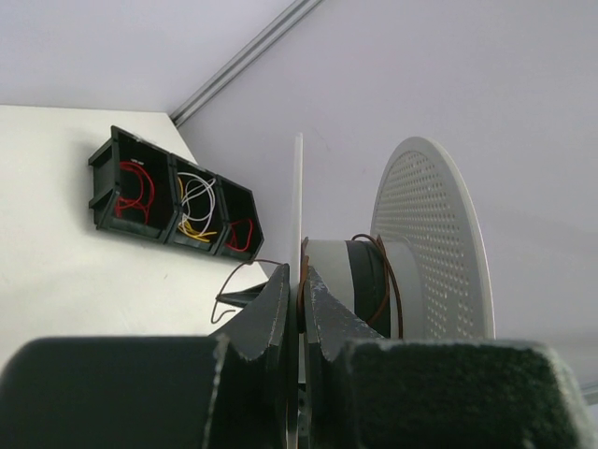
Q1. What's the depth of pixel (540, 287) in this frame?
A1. 0.754 metres.

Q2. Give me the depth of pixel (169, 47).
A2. 0.666 metres.

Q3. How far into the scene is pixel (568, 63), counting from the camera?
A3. 0.641 metres.

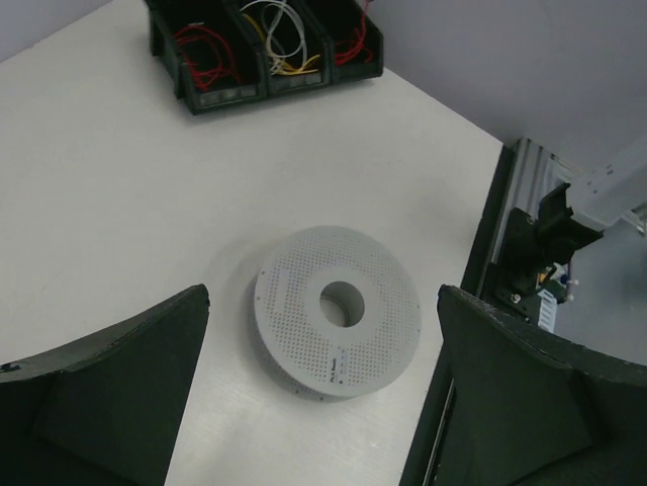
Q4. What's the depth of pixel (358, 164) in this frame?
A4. 0.633 metres.

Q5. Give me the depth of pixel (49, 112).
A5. 0.504 metres.

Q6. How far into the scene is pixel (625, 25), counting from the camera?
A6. 0.611 metres.

